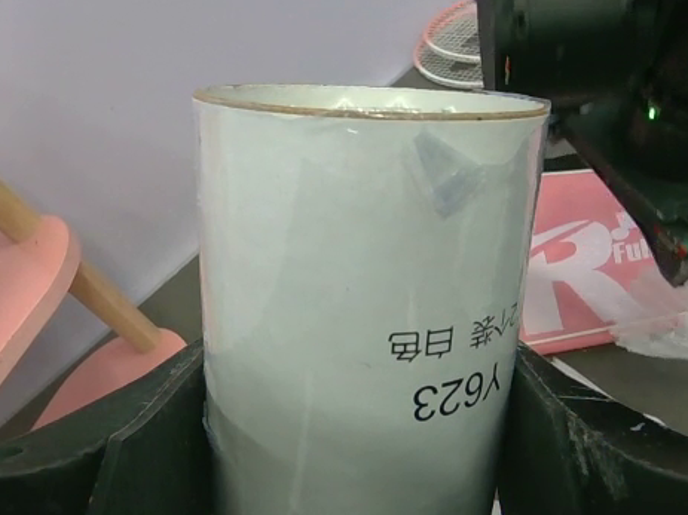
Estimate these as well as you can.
In the image, which direction should the white tube be nudged to increase its distance from the shuttlecock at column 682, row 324, right or left?
left

After swapping the shuttlecock with the white tube, is the shuttlecock on the right or left side of the white tube, as seen by the camera?
left

A graduated filter darkens the photo progressively toward its bottom edge. Which of the shuttlecock or the white tube gets darkened more?
the shuttlecock

